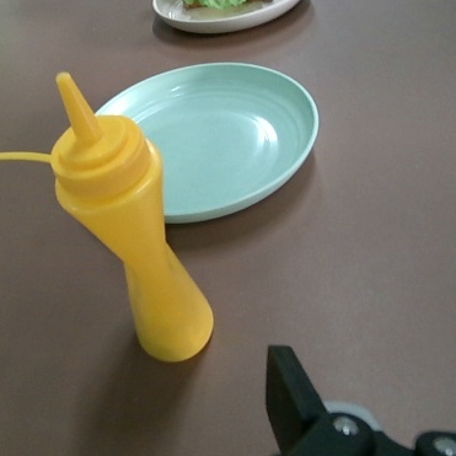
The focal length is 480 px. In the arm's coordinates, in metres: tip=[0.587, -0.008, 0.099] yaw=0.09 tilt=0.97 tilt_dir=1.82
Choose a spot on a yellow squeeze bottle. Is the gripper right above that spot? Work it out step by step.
Yellow squeeze bottle: pixel (106, 166)
Where the gripper would land: (191, 454)
Error right in the picture ≈ 0.002 m
Error up in the picture ≈ 0.051 m
Picture right, in the arm's axes = (cos(yaw), sin(yaw)) = (cos(0.09), sin(0.09)) = (0.996, 0.090)
Picture up, in the arm's axes = (-sin(yaw), cos(yaw)) = (-0.090, 0.996)
Move = error right × picture right + error up × picture up = 0.002 × (0.996, 0.090) + 0.051 × (-0.090, 0.996) = (-0.003, 0.051) m
New position = tip + move = (0.587, -0.008) + (-0.003, 0.051) = (0.584, 0.043) m
Length of the move = √((-0.003)² + 0.051²) = 0.051 m
Lined up (within 0.02 m)? 0.051 ≥ 0.02, so no
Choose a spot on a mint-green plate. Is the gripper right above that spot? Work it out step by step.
Mint-green plate: pixel (231, 127)
Where the gripper would land: (191, 454)
Error right in the picture ≈ 0.052 m
Error up in the picture ≈ 0.251 m
Picture right, in the arm's axes = (cos(yaw), sin(yaw)) = (cos(0.09), sin(0.09)) = (0.996, 0.090)
Picture up, in the arm's axes = (-sin(yaw), cos(yaw)) = (-0.090, 0.996)
Move = error right × picture right + error up × picture up = 0.052 × (0.996, 0.090) + 0.251 × (-0.090, 0.996) = (0.029, 0.255) m
New position = tip + move = (0.587, -0.008) + (0.029, 0.255) = (0.616, 0.247) m
Length of the move = √(0.029² + 0.255²) = 0.257 m
Lined up (within 0.02 m)? 0.257 ≥ 0.02, so no
